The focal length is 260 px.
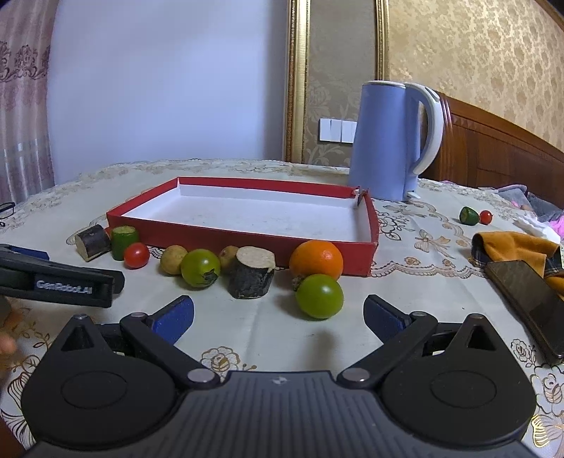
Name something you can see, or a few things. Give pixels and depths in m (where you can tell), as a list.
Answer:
- orange cloth (515, 247)
- red tray (370, 229)
- blue kettle (391, 141): 0.430 m
- dark phone (525, 299)

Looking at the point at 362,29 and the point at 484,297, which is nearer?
the point at 484,297

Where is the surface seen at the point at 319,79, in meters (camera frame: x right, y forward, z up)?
(0.152, 0.869, 0.595)

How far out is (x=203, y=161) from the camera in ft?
2.46

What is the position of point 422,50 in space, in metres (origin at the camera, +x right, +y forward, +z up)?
(0.648, 0.843, 0.842)

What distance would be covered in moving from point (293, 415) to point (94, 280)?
145 millimetres

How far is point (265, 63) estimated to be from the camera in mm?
903

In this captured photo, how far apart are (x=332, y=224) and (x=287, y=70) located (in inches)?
31.02

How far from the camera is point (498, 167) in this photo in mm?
982

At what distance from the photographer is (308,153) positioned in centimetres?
98.7

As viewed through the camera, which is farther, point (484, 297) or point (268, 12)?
point (268, 12)

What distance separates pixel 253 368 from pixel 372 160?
1.408ft

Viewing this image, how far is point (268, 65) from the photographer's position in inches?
35.77

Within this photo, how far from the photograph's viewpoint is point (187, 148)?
102.6 cm

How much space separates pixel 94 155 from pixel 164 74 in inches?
19.90

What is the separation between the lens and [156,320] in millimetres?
92

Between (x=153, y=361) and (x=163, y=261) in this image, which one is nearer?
(x=153, y=361)

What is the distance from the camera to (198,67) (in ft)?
2.92
